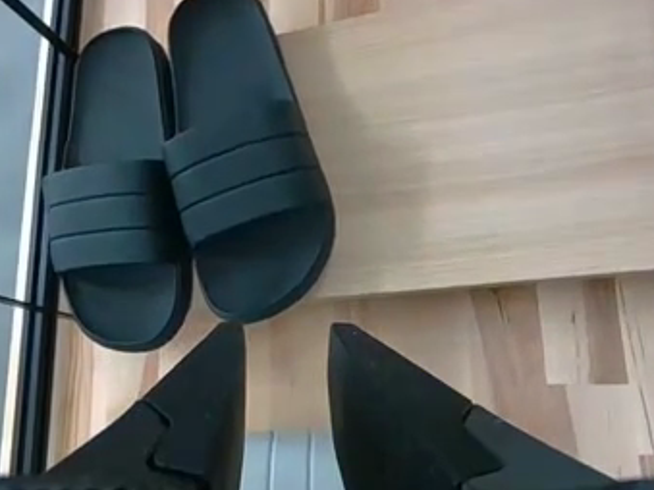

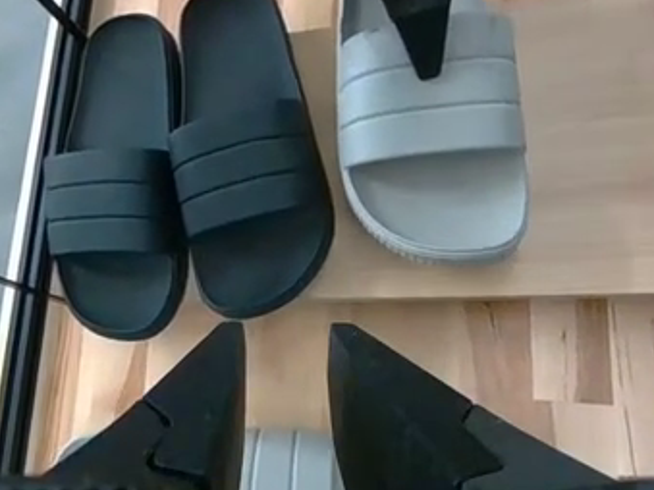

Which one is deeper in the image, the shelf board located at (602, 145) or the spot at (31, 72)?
spot at (31, 72)
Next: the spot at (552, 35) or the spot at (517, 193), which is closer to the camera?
spot at (517, 193)
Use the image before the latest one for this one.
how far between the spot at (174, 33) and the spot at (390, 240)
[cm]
21.6
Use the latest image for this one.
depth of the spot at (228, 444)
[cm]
6.8
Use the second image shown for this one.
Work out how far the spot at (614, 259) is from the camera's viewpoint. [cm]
38.3
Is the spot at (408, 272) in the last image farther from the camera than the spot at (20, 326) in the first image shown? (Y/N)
N.
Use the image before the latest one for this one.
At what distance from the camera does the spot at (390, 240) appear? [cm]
41.1
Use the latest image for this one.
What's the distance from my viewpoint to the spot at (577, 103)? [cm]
41.2
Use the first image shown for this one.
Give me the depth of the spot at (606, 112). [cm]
40.1
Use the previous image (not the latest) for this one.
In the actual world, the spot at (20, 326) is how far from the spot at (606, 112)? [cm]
44.9
